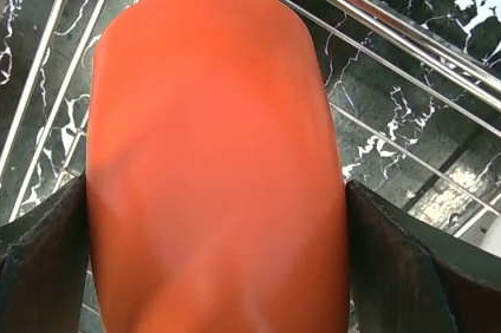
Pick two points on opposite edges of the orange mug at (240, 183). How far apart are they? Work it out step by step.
Physical size ~ 6.7 cm
Endpoints: (88, 196), (341, 175)
Size in pixels = sqrt((341 - 88)**2 + (196 - 175)**2) = 254 px
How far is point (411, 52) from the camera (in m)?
0.22
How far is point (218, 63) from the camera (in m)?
0.12
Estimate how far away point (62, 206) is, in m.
0.12
